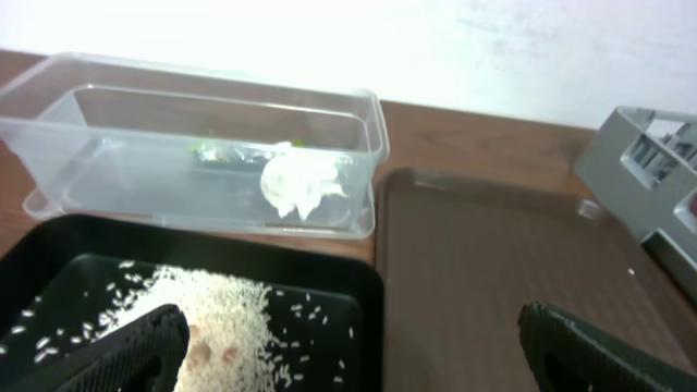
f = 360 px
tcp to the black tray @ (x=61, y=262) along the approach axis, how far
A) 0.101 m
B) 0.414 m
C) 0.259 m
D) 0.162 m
D)
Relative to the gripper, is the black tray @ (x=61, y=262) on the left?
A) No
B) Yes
B)
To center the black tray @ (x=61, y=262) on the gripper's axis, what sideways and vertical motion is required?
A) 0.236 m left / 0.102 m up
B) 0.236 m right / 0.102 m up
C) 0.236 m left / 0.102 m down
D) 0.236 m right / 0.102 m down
C)
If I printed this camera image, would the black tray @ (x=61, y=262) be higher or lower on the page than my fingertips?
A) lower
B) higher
B)
